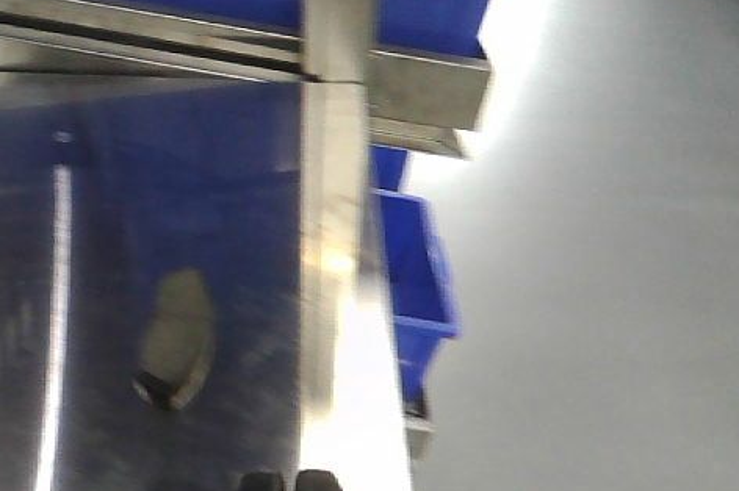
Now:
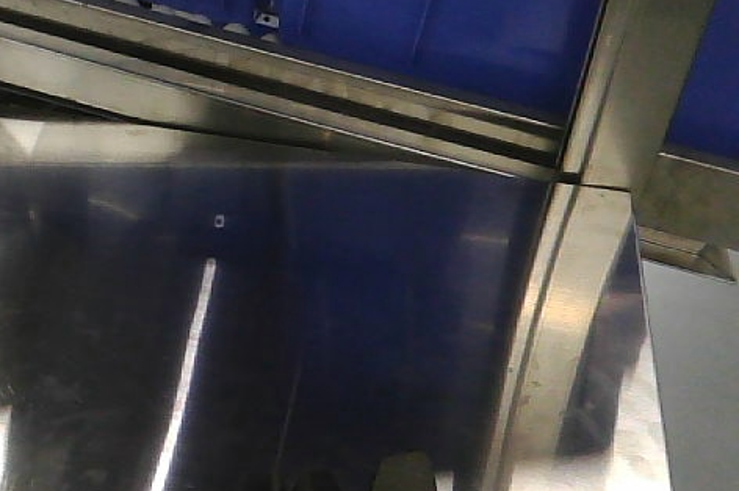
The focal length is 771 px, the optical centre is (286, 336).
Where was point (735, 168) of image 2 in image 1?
[442, 59]
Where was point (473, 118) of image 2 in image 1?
[229, 38]
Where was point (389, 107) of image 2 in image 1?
[160, 35]
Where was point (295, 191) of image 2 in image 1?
[83, 109]
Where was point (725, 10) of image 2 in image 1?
out of view
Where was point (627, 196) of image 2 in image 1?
[359, 87]
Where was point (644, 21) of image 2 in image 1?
out of view
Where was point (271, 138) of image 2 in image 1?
[59, 70]
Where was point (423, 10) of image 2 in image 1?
out of view
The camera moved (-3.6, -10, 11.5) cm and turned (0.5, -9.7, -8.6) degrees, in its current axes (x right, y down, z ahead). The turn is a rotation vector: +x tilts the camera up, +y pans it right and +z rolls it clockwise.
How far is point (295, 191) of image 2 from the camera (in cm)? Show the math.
Match in image 1: (83, 109)
Lens distortion: small
Without the rotation = (83, 109) rotated by (-0.5, 9.7, 8.6) degrees = (252, 105)
Disparity in y = 105 - 191 = -86 px
Pixels from centre = 105 - 336 = -231 px
Depth = (focal length × move down - pixels from centre × move ahead) / disparity = (771 × (-10) - (-231) × 11.5) / (-86) = (-7710 - (-2656.5)) / (-86) = -5053.5 / (-86) = 58.8 cm
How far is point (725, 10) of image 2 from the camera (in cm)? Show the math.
Match in image 1: out of view, so can't triangulate
Estimated depth ≈ 59.6 cm
